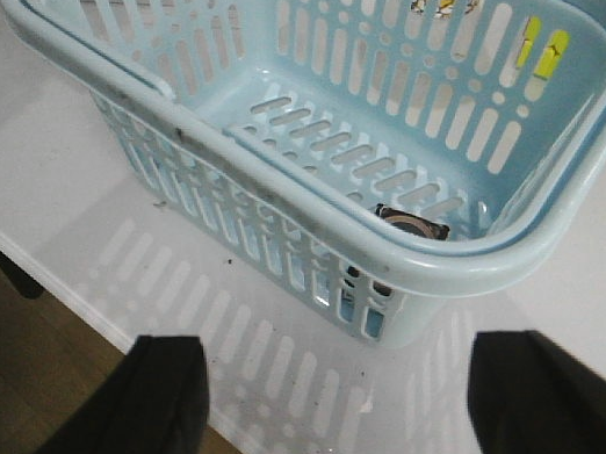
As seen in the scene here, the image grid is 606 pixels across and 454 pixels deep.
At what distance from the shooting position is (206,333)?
1.301 feet

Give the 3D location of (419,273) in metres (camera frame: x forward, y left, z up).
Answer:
(0.217, -0.045, -0.018)

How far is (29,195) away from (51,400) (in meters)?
0.89

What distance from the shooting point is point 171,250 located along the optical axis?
43.0 cm

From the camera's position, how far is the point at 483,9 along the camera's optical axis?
35.6cm

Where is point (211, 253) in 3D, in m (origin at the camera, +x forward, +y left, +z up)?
(0.428, 0.068, -0.020)

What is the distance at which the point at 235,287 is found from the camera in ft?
1.36

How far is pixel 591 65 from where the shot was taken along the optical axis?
32.3 centimetres

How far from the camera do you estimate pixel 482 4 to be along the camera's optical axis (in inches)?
14.43

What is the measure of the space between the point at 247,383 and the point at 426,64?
0.26 m

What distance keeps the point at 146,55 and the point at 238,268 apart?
0.17m

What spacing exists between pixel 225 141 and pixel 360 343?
0.20 m

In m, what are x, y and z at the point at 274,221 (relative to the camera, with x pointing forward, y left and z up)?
(0.318, 0.016, 0.003)

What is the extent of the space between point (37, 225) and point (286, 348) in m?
0.21

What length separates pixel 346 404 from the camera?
37.3 centimetres

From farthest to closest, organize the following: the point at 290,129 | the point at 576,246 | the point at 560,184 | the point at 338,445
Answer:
the point at 290,129, the point at 576,246, the point at 338,445, the point at 560,184

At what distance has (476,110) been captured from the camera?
1.340ft

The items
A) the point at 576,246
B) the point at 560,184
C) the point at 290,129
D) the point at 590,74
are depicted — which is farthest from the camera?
the point at 290,129

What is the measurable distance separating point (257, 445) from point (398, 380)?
10.1 cm

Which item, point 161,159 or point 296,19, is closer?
point 161,159

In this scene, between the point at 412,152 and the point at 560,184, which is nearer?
the point at 560,184

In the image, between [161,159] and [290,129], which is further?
[290,129]

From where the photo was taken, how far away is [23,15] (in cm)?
29.2
